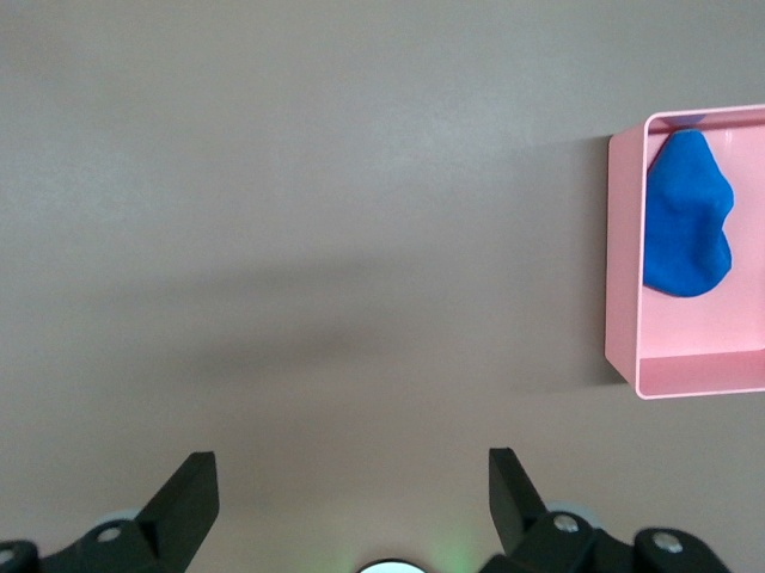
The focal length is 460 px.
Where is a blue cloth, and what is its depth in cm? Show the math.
Position in the image: (689, 196)
Edge pixels: (686, 296), (692, 130)
Apparent span = sqrt((692 - 686)^2 + (296 - 130)^2) = 166 px
Physical span: about 20.4 cm
Depth = focal length * physical span / apparent span = 460 * 20.4 / 166 = 56.5 cm
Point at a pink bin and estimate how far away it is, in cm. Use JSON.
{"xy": [699, 345], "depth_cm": 62.7}
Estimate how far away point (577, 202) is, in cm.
59.3
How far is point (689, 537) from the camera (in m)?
0.095
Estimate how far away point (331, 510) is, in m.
0.689
